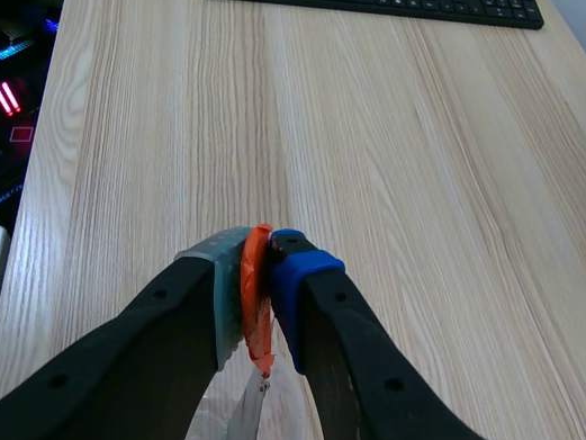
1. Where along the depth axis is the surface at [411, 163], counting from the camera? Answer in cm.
approximately 39.6 cm
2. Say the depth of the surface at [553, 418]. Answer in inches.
approximately 11.4 in
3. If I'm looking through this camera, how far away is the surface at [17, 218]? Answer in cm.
approximately 32.2 cm
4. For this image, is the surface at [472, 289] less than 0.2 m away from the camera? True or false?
false
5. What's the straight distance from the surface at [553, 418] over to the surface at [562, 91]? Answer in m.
approximately 0.359 m
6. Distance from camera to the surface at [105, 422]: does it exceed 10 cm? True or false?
false
